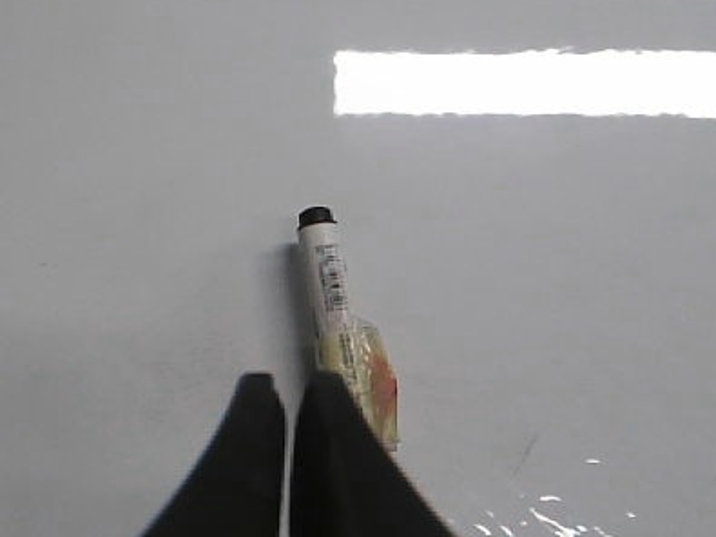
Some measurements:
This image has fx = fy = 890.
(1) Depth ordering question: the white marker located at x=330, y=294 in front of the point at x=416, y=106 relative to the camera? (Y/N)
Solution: Y
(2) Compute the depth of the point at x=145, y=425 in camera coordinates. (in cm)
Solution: 34.2cm from the camera.
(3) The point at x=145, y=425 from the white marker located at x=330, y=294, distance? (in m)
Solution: Just about 0.087m.
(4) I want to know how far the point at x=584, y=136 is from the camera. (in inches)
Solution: 15.4in from the camera.
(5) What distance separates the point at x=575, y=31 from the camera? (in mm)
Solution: 402mm, roughly.
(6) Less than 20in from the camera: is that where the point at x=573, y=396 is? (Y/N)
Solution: Y
